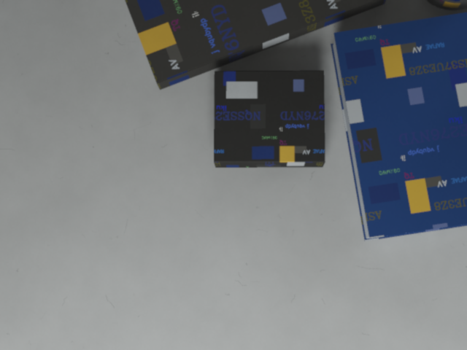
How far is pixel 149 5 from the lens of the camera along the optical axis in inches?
27.77

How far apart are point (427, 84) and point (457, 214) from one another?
0.352 feet

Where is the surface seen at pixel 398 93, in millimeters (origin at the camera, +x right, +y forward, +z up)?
(133, 678, 66)

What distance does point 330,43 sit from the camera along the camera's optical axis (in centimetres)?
71.9

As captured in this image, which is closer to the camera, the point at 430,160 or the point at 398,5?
the point at 430,160

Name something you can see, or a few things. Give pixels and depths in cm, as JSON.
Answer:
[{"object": "box", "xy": [269, 119], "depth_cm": 68.1}]

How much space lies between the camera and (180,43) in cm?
70.0

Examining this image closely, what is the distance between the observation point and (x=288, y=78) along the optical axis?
68.5 centimetres

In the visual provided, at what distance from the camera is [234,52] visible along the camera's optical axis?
2.290 ft

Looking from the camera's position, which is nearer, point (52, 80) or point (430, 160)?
point (430, 160)

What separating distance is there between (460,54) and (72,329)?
38.8 cm

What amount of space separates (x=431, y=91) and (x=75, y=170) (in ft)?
0.990

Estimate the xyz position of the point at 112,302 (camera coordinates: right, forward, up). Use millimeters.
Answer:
(-100, 693, -105)

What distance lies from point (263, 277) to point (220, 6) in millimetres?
229

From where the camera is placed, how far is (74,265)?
698 mm

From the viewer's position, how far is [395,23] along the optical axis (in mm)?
687

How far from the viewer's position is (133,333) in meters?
0.689
